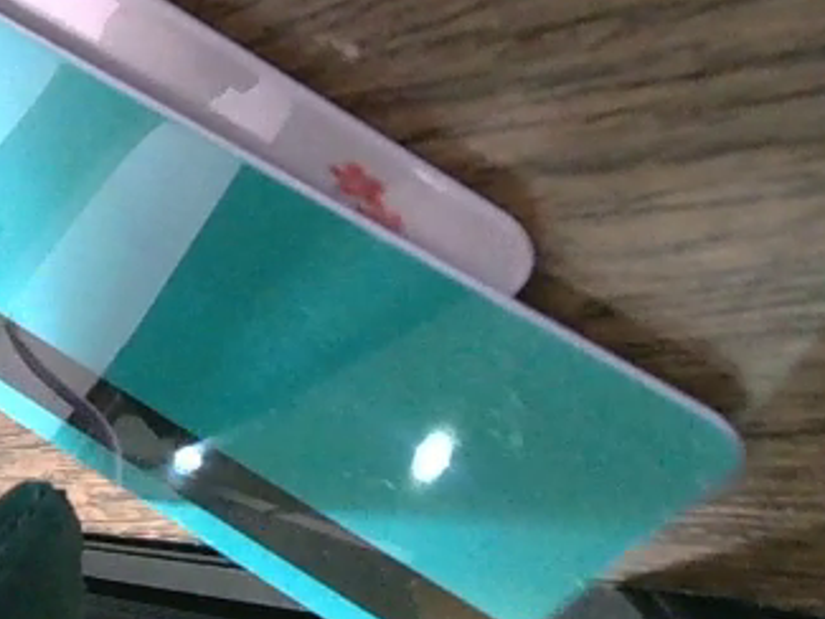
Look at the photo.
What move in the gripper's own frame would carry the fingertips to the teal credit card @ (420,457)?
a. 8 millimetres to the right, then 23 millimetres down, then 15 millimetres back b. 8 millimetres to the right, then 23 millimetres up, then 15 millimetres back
b
